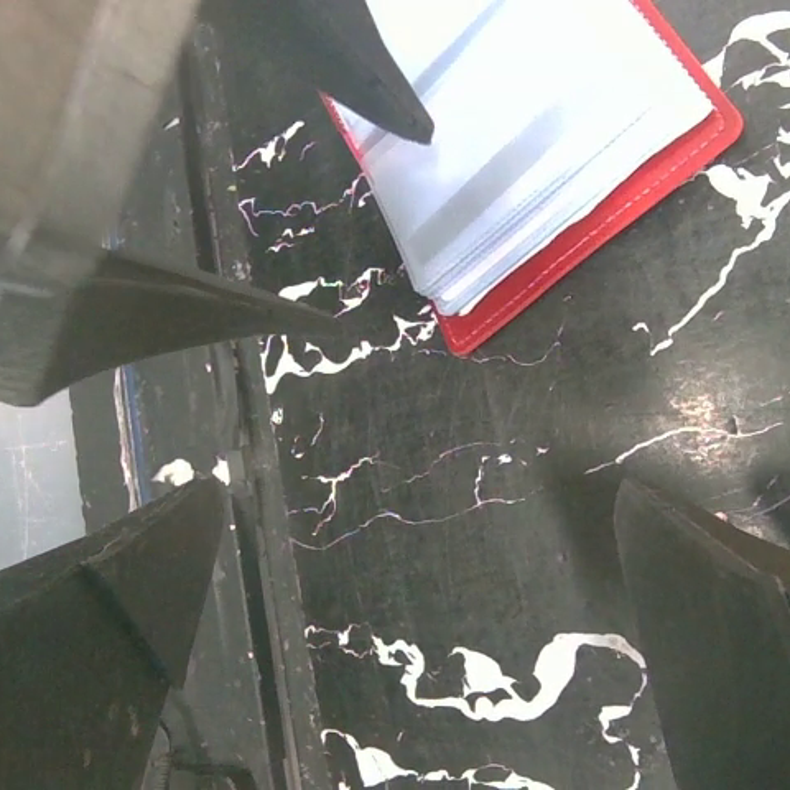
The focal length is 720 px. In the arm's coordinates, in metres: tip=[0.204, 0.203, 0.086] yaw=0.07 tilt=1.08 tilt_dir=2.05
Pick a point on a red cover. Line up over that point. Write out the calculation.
Red cover: at (703, 144)
Spot straight below the gripper: (567, 480)
Offset right in the image ≈ 0.045 m
Offset up in the image ≈ 0.086 m
Image right, in the arm's axes = (cos(yaw), sin(yaw)) = (cos(0.07), sin(0.07)) = (0.998, 0.070)
Image up, in the arm's axes = (-sin(yaw), cos(yaw)) = (-0.070, 0.998)
Move = offset right × image right + offset up × image up = 0.045 × (0.998, 0.070) + 0.086 × (-0.070, 0.998) = (0.039, 0.089) m
Target = tip + move = (0.204, 0.203) + (0.039, 0.089) = (0.243, 0.292) m
Distance to move = √(0.039² + 0.089²) = 0.097 m
Already lined up (within 0.02 m)? 0.097 ≥ 0.02, so no
